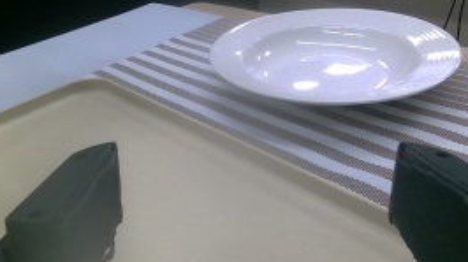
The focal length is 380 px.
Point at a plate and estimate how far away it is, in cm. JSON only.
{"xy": [321, 57], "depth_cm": 38.5}
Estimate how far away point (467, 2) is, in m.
1.234
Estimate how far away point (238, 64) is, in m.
0.346
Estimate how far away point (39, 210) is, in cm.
6.5
